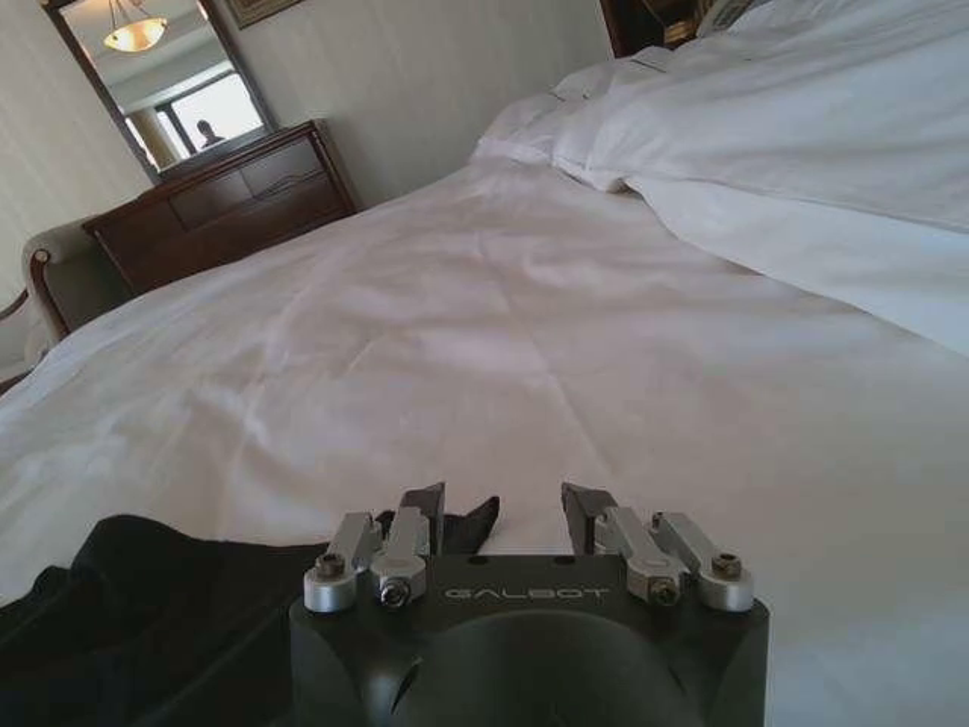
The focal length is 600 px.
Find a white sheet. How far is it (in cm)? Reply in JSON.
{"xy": [506, 333], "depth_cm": 46.2}
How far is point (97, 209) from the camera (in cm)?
311.2
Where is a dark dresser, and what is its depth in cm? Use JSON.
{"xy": [264, 196], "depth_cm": 275.9}
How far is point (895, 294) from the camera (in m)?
0.27
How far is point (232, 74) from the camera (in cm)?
292.9
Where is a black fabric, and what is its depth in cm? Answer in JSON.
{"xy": [162, 629], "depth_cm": 30.5}
